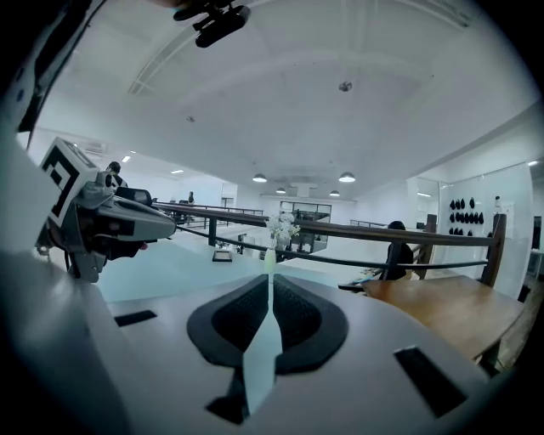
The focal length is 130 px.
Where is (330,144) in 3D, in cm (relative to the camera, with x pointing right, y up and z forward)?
(168.2, 208.1, 332.6)

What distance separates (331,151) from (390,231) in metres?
3.856

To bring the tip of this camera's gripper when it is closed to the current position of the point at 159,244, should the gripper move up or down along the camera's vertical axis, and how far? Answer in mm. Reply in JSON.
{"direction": "down", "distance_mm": 163}

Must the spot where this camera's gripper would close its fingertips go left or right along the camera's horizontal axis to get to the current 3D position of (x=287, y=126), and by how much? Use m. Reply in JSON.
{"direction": "right", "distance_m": 0.375}

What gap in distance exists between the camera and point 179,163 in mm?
2959

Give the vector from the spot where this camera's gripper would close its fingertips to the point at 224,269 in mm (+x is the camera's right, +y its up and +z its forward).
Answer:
(-232, -221, 478)

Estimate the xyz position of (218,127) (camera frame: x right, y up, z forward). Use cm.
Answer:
(-130.6, 205.4, 256.4)

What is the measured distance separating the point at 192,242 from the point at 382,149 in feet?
14.730

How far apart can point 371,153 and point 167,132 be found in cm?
551.1

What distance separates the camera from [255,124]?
2.743 meters

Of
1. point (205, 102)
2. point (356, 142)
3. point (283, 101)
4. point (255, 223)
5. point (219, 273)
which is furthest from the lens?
point (356, 142)

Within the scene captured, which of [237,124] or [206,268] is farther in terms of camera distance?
[237,124]

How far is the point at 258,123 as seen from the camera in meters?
2.727

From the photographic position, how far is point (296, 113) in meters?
2.445

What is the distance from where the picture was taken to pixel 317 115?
244.0 centimetres

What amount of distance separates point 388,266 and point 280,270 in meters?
0.703

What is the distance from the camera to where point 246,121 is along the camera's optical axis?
260.3 cm

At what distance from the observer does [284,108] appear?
7.597ft

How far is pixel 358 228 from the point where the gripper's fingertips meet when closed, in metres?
0.780

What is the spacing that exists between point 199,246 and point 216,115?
9.271ft

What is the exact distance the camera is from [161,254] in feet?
1.960

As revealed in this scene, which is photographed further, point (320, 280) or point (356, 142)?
point (356, 142)

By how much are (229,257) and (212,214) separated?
47.6 cm

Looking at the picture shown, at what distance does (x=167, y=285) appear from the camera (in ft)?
1.213

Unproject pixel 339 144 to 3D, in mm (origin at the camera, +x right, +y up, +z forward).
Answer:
(1958, 2056, 3268)

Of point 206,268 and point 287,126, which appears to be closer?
point 206,268

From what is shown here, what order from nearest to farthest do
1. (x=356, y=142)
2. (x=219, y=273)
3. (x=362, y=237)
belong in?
(x=219, y=273) → (x=362, y=237) → (x=356, y=142)
